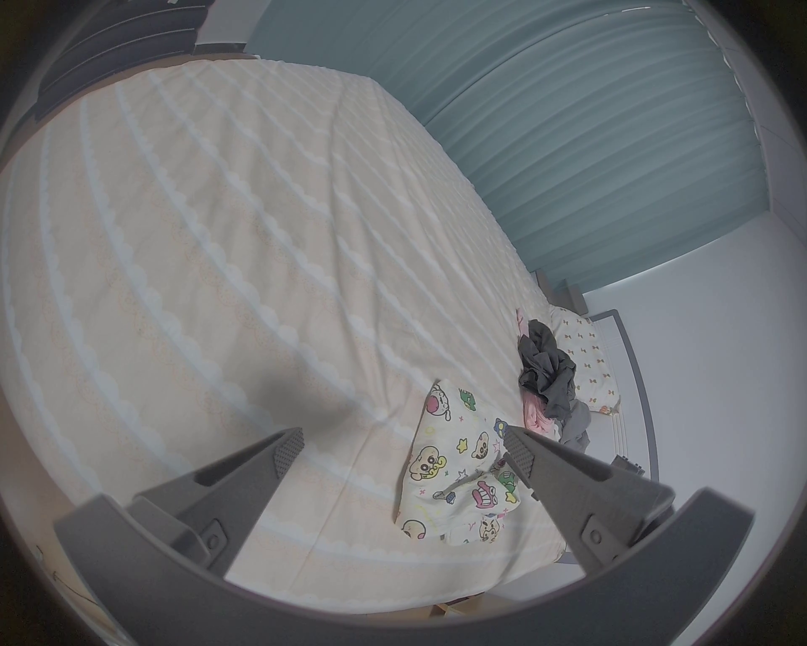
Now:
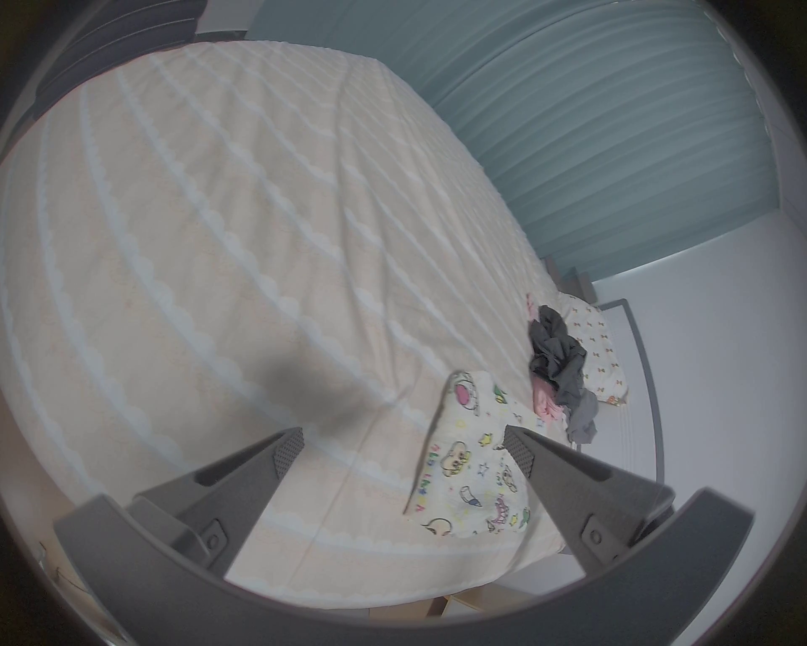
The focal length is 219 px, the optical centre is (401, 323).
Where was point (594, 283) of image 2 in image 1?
[585, 294]
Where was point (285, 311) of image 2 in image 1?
[284, 339]
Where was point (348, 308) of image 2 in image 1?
[342, 334]
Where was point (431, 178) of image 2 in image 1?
[422, 200]
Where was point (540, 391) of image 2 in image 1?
[530, 405]
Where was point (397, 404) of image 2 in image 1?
[388, 423]
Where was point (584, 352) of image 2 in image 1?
[573, 365]
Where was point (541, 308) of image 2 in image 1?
[531, 323]
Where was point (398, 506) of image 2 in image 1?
[391, 516]
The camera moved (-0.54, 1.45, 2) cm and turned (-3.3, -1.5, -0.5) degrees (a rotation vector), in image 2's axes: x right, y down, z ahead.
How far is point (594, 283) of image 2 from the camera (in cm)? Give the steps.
In image 1: (585, 294)
Lens distortion: too large to triangulate
Estimated depth ≈ 138.7 cm
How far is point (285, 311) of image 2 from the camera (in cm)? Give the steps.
In image 1: (284, 339)
Lens distortion: too large to triangulate
Estimated depth ≈ 18.6 cm
